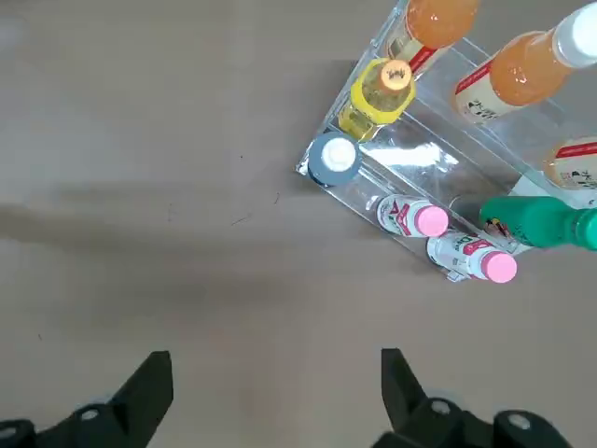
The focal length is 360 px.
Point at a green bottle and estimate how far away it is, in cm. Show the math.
Position in the image: (539, 221)
Endpoints: (537, 246), (540, 197)
Span in the image = √((540 - 537)² + (246 - 197)²) = 49 px
True span ≈ 6.0 cm
Distance = focal length · true span / span in the image = 360 · 6.0 / 49 = 44.1 cm
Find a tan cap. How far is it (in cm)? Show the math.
Position in the image: (396, 74)
Endpoints: (380, 75), (411, 75)
Span in the image = 411 - 380 = 31 px
True span ≈ 2.9 cm
Distance = focal length · true span / span in the image = 360 · 2.9 / 31 = 33.7 cm
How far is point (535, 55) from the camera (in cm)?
29.3
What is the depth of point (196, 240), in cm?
66.3
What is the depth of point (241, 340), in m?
0.679
